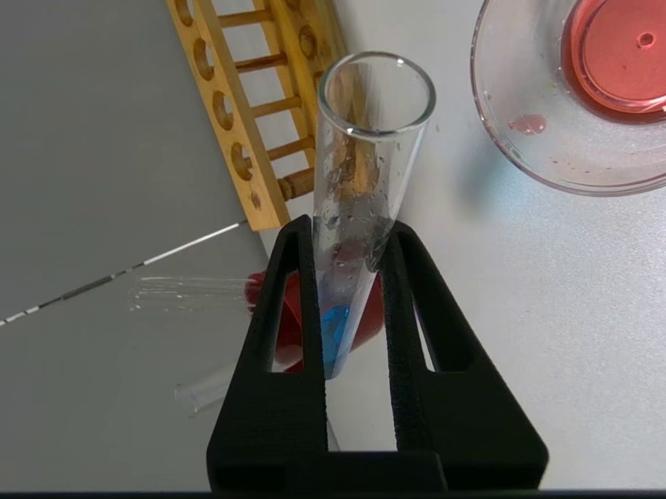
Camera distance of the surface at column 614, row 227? 20.2 cm, roughly.
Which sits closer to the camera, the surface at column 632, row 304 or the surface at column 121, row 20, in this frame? The surface at column 632, row 304, it seems.
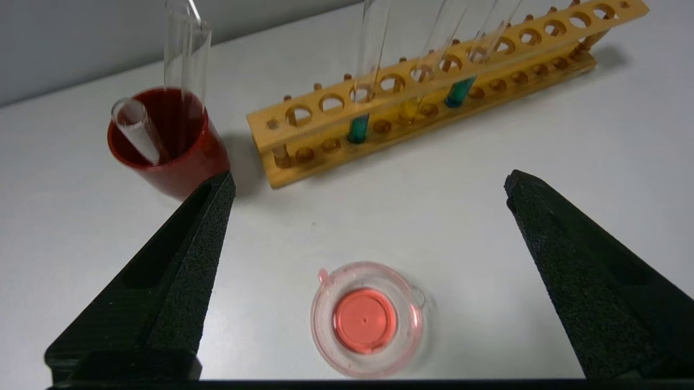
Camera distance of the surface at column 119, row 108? 19.5 cm, roughly.
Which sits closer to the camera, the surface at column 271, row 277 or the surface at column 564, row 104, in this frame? The surface at column 271, row 277, it seems.
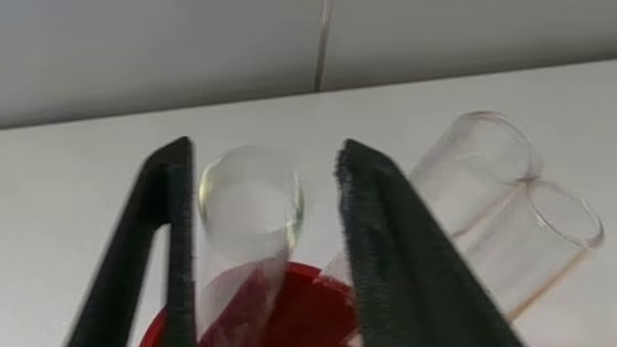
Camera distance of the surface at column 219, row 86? 36.3 cm, roughly.
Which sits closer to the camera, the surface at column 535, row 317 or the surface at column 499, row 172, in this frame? The surface at column 499, row 172, it seems.
